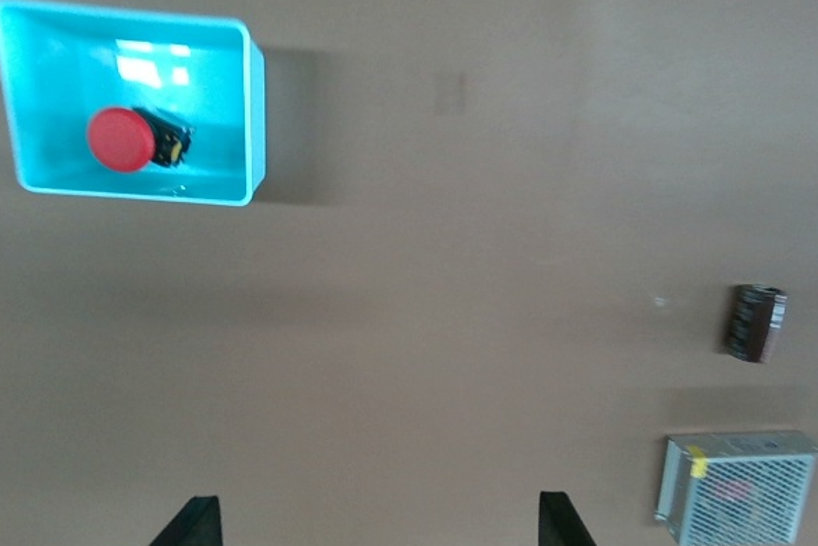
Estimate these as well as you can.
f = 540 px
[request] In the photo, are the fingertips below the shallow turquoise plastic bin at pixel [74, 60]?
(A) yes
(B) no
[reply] A
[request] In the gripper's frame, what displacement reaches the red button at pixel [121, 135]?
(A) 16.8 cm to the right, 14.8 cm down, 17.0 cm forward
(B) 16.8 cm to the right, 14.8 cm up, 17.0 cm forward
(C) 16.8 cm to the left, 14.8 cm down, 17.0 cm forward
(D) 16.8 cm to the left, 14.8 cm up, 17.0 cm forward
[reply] D
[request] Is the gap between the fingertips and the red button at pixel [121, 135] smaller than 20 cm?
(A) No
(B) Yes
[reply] A
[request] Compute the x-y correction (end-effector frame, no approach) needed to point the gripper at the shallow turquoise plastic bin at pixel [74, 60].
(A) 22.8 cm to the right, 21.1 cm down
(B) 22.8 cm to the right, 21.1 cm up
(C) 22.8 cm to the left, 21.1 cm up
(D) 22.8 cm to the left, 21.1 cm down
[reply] C
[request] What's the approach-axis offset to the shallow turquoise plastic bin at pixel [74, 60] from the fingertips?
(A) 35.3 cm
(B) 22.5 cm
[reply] B
